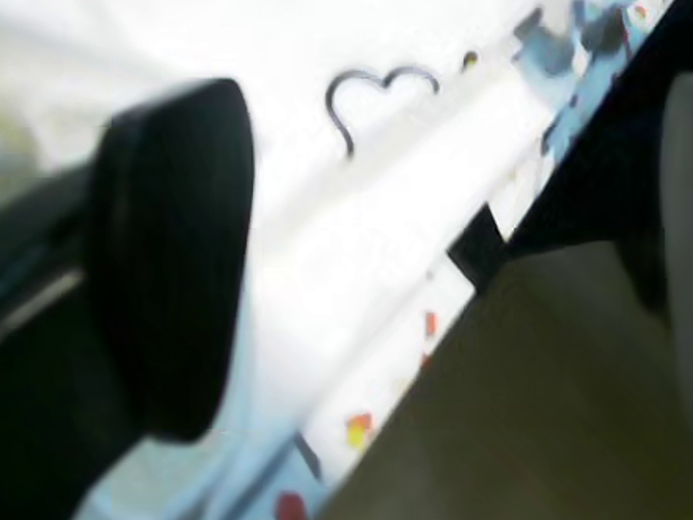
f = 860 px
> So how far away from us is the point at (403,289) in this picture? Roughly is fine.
Depth: 24 centimeters.
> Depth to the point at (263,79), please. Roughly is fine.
About 22 centimeters from the camera.
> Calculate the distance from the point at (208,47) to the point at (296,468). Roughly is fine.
They're about 10 centimeters apart.
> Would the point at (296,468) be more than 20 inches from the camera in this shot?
No
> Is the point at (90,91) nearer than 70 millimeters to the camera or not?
No
